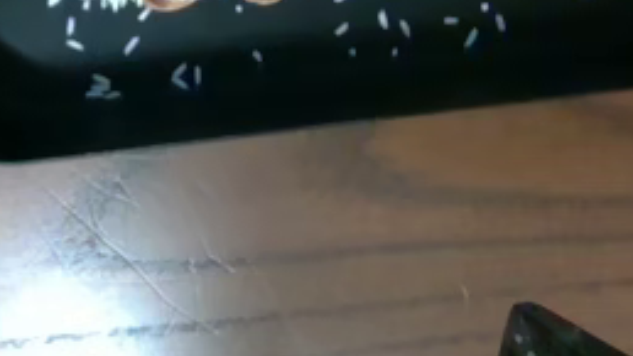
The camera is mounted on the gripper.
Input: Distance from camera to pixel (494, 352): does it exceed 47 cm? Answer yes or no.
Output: No
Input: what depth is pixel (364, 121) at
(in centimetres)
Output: Approximately 25.8 cm
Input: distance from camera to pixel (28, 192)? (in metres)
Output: Approximately 0.269 m
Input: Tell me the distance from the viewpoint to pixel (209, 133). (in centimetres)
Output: Approximately 25.3 cm
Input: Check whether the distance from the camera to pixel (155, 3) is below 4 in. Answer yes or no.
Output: No
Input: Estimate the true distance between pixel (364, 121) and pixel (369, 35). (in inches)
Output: Approximately 1.3 in
